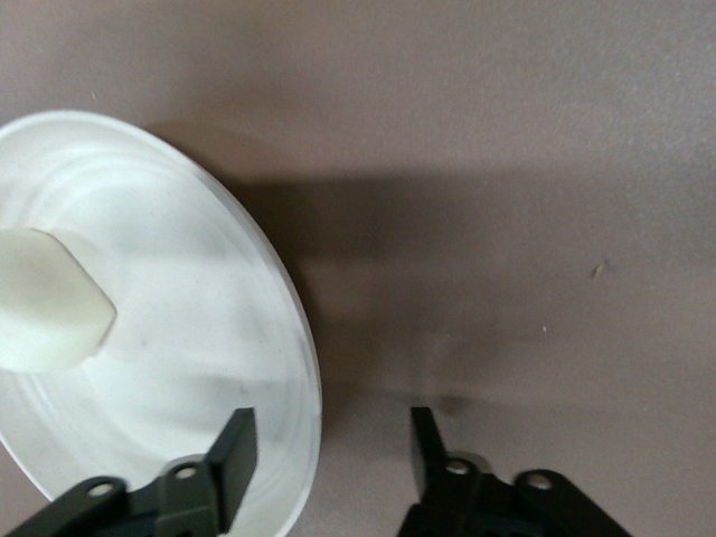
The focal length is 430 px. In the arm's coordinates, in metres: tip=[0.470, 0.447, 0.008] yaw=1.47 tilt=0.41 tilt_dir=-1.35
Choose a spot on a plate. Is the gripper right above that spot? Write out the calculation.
Plate: pixel (207, 340)
Going straight down, the gripper lands at: (341, 415)
Offset right in the image ≈ -0.052 m
Offset up in the image ≈ 0.029 m
Image right, in the arm's axes = (cos(yaw), sin(yaw)) = (cos(1.47), sin(1.47)) = (0.101, 0.995)
Image up, in the arm's axes = (-sin(yaw), cos(yaw)) = (-0.995, 0.101)
Move = offset right × image right + offset up × image up = -0.052 × (0.101, 0.995) + 0.029 × (-0.995, 0.101) = (-0.034, -0.049) m
Target = tip + move = (0.470, 0.447) + (-0.034, -0.049) = (0.436, 0.398) m
Length of the move = √((-0.034)² + (-0.049)²) = 0.060 m
Lined up (within 0.02 m)? 0.060 ≥ 0.02, so no
